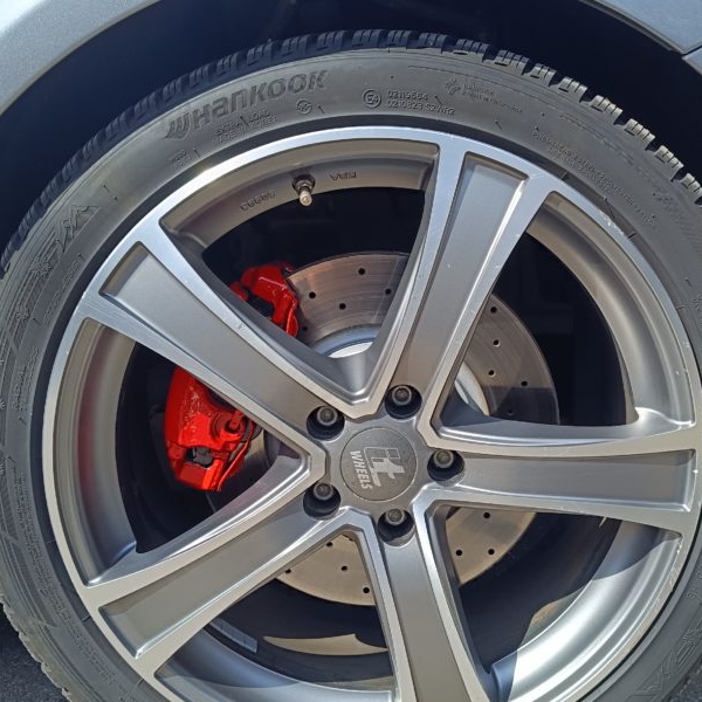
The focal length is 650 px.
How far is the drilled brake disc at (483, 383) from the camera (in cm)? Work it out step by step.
Edge pixels: (372, 254), (372, 605)
Real size ≈ 32.7 cm
Size in the image = 605 - 254 = 351 px
Distance = focal length × real size / size in the image = 650 × 32.7 / 351 = 60.6 cm
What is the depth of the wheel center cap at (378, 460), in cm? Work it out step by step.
Edge pixels: (340, 464), (416, 464)
Real size ≈ 6.2 cm
Size in the image = 416 - 340 = 76 px
Distance = focal length × real size / size in the image = 650 × 6.2 / 76 = 53.0 cm
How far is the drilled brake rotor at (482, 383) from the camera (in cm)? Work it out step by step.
Edge pixels: (373, 252), (373, 605)
Real size ≈ 32.8 cm
Size in the image = 605 - 252 = 353 px
Distance = focal length × real size / size in the image = 650 × 32.8 / 353 = 60.4 cm
